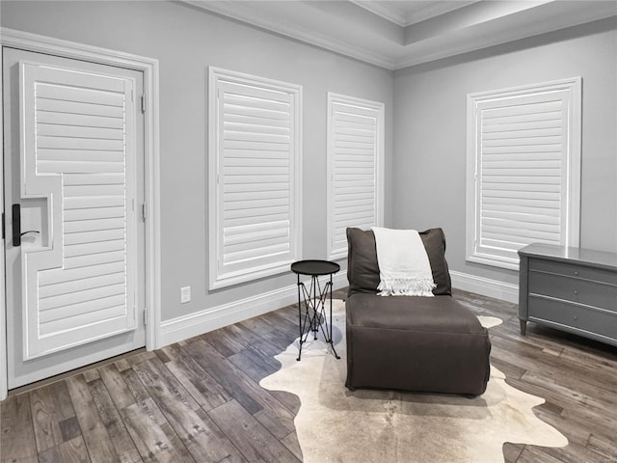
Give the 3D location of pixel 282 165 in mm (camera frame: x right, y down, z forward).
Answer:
(-243, -628, 3684)

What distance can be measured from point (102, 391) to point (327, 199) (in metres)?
2.66

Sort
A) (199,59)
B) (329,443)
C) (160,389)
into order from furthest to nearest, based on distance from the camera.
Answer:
(199,59)
(160,389)
(329,443)

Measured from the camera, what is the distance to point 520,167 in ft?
12.5

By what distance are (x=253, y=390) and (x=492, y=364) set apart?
5.42 ft

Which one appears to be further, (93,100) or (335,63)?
(335,63)

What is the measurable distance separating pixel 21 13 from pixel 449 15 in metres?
3.48

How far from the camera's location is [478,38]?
388 cm

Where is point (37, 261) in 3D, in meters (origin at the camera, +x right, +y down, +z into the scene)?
(-1.66, 0.19, 2.37)

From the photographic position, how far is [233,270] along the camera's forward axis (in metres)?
3.40

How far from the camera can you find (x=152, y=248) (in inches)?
112

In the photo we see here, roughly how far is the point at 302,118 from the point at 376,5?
127cm

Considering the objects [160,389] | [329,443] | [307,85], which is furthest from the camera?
[307,85]

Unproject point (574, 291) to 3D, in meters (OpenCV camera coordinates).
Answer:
(1.98, 0.45, 2.88)

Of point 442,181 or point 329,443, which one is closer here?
point 329,443

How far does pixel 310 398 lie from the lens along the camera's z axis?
2.26 metres

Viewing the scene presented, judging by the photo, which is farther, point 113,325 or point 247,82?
point 247,82

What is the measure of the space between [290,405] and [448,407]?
0.89 m

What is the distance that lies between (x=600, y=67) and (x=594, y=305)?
2.02m

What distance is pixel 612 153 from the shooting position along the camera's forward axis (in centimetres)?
325

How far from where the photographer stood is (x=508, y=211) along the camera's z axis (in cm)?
395

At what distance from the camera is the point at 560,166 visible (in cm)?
354

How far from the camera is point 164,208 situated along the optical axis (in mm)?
2900
